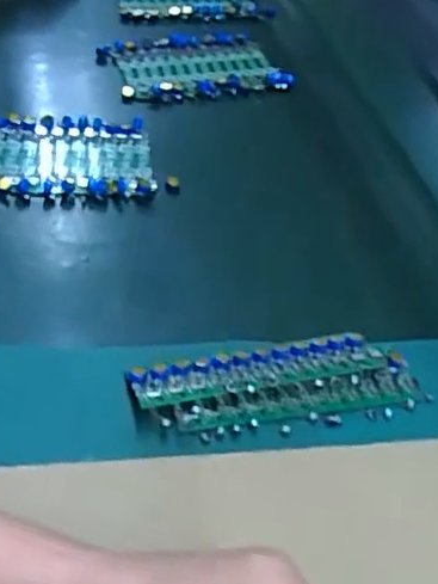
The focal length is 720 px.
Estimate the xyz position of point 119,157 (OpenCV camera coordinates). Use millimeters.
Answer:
(-84, -115, 605)

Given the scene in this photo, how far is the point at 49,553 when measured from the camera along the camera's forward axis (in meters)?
0.283

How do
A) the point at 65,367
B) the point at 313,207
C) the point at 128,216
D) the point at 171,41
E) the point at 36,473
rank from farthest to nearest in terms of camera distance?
the point at 171,41 > the point at 313,207 > the point at 128,216 > the point at 65,367 > the point at 36,473

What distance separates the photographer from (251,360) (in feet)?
1.521

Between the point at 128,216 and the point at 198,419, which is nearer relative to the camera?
the point at 198,419

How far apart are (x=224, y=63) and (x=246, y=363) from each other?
0.383m

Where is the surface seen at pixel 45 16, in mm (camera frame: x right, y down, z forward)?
(-193, -307, 770)

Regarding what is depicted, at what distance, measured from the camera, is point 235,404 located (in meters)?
0.452

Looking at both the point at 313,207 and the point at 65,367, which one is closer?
the point at 65,367

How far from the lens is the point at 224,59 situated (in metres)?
0.726

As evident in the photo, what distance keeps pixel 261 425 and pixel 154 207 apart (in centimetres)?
20.4

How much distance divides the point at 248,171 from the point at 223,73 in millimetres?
132

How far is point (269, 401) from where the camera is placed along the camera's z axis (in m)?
0.457

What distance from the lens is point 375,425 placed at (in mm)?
468

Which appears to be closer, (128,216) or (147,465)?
(147,465)

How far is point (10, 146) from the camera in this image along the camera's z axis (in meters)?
0.584

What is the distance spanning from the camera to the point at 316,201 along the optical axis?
65.0cm

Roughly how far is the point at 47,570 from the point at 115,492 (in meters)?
0.137

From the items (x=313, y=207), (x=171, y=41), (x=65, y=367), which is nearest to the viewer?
(x=65, y=367)

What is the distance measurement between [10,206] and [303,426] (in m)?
0.272

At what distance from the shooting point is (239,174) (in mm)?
640

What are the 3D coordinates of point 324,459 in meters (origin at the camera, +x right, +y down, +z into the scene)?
(0.062, 0.098, 0.448)

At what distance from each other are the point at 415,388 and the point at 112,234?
0.808 feet
